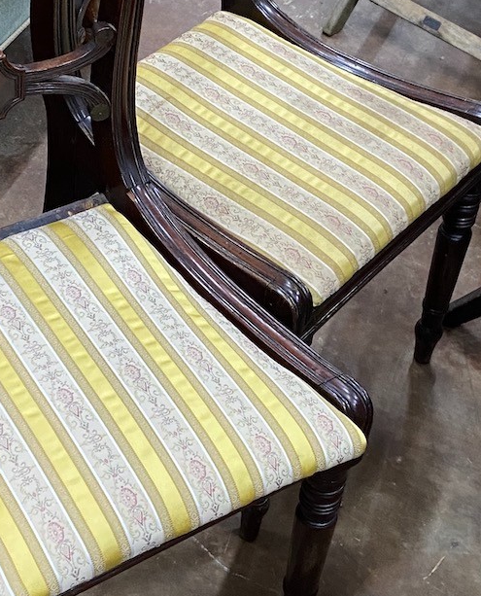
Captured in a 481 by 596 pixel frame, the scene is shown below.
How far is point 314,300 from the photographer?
4.25ft

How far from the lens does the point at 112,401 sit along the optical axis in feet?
3.62

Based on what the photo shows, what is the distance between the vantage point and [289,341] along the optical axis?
1209 mm

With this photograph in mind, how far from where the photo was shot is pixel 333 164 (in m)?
1.43

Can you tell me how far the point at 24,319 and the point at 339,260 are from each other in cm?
41

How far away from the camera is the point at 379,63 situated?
7.85 ft

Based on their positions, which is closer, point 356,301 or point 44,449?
point 44,449

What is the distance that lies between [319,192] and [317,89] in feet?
0.69

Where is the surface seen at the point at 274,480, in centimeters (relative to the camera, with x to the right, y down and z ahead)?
(4, 19, 110)

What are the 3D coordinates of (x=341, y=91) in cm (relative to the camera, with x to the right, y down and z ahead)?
(14, -30, 153)

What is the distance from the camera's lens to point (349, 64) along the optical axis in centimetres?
159

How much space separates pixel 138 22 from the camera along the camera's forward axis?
118cm

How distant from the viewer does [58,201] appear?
145 cm

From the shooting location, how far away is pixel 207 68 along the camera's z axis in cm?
153

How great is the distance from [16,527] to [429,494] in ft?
2.84

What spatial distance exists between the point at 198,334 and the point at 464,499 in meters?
0.69

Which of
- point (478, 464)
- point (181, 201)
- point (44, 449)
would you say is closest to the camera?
point (44, 449)

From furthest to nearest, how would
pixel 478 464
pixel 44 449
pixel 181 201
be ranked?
pixel 478 464 → pixel 181 201 → pixel 44 449

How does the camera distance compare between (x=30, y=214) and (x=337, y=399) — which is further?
(x=30, y=214)

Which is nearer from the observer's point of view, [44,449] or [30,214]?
[44,449]

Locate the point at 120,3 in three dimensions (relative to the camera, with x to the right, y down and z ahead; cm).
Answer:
(-13, -32, 115)

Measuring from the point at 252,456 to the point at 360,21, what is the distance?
164cm

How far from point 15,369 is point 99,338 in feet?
0.34
